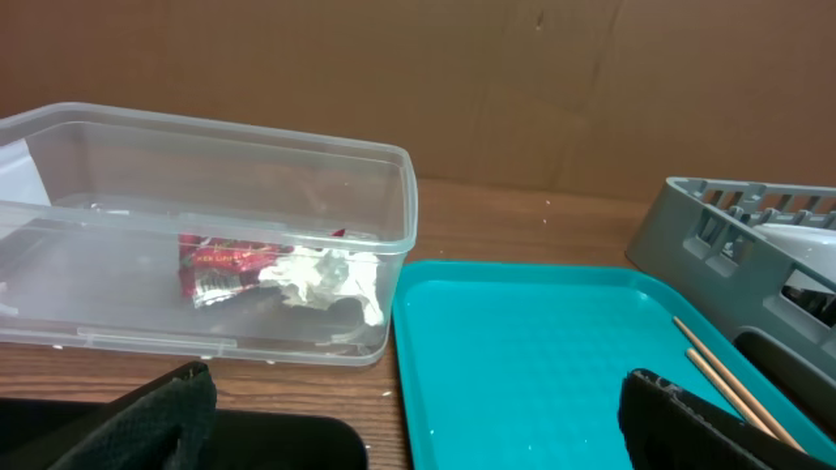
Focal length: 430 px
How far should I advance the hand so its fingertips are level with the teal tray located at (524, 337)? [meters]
about 0.217 meters
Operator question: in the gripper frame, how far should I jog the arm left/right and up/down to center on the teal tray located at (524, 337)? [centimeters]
right 9.0 centimeters; down 16.5 centimeters
